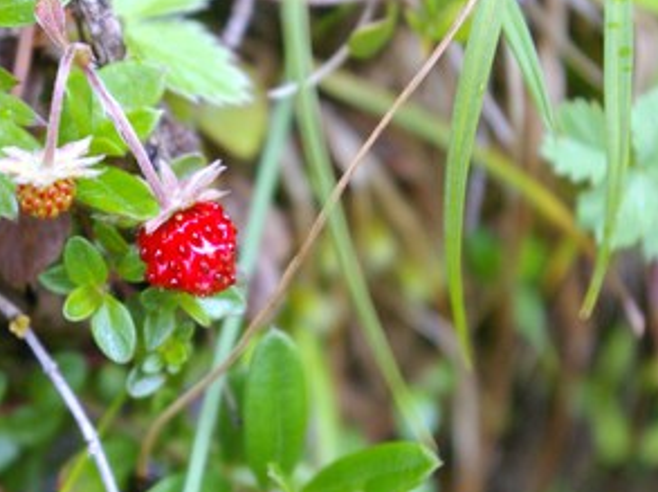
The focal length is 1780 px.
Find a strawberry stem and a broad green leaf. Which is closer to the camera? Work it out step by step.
Strawberry stem: at (129, 135), depth ≈ 21.2 cm
Broad green leaf: at (275, 407), depth ≈ 24.8 cm
Compare the depths: 21.2 < 24.8
Answer: strawberry stem
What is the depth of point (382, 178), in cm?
32.4
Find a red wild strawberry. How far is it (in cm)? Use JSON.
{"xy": [192, 250], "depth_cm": 21.4}
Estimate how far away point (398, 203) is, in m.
0.33
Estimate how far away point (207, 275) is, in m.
0.21
